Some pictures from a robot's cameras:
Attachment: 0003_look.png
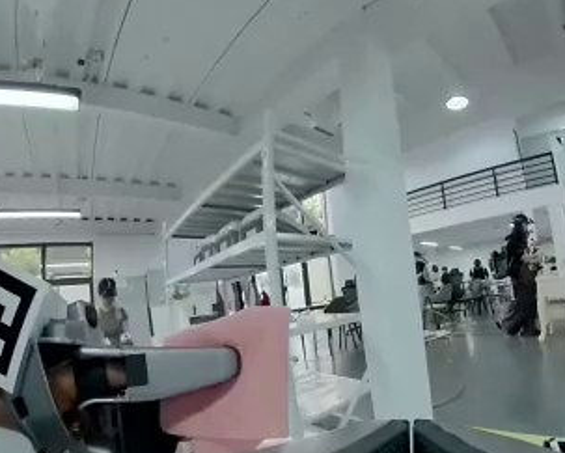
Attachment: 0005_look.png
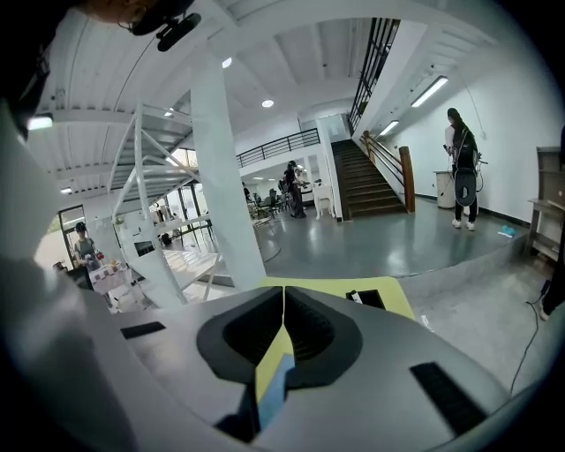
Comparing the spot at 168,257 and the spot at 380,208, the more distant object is the spot at 380,208.
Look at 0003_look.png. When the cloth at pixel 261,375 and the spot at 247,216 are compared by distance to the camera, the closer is the cloth at pixel 261,375.
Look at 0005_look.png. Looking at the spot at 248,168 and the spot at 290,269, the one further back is the spot at 248,168.
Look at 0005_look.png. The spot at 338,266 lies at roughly 1.3 m from the camera.
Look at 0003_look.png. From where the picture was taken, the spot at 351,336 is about 4.0 m away.
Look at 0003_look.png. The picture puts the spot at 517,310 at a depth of 2.5 m.
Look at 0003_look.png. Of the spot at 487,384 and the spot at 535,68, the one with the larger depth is the spot at 535,68.
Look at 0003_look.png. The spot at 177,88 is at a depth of 2.5 m.
